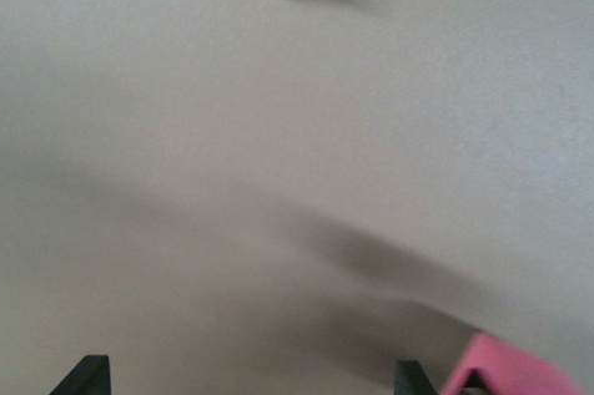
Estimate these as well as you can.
When the gripper slides sideways to push the held pink block at (523, 390), which side of the gripper trails, left or right, from the camera's view?
Left
To slide the held pink block at (523, 390) away from the centre of the photo, which side of it should you push on, right or left?
Left
